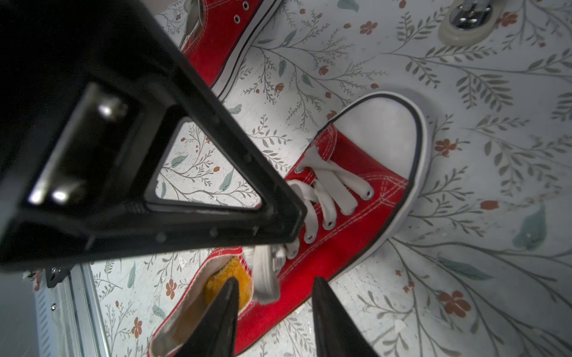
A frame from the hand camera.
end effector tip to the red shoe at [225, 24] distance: 27 cm
